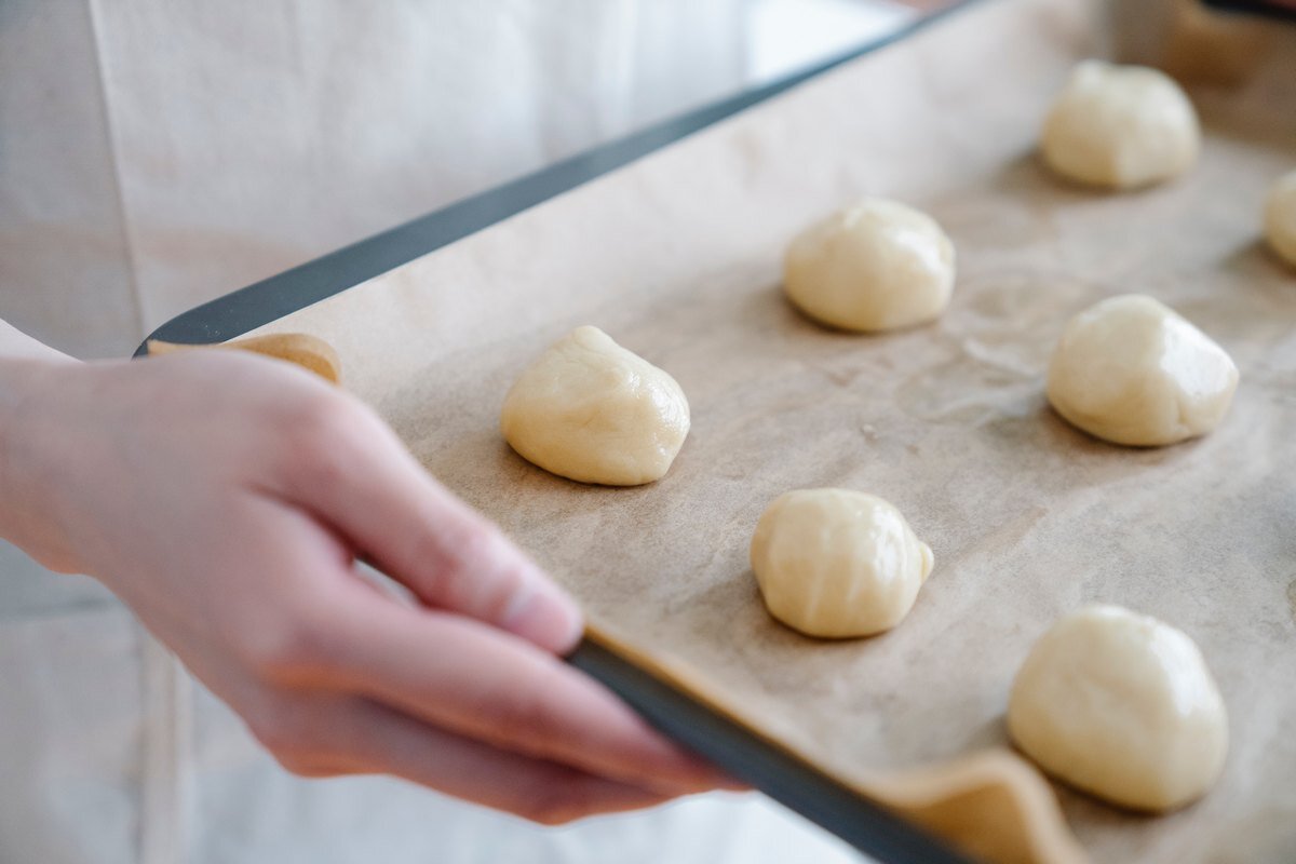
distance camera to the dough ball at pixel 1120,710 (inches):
14.0
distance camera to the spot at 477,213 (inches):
18.7
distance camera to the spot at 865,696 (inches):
14.5
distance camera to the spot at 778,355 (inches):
19.0
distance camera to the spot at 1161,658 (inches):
14.1
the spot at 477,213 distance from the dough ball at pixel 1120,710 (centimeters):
21.8
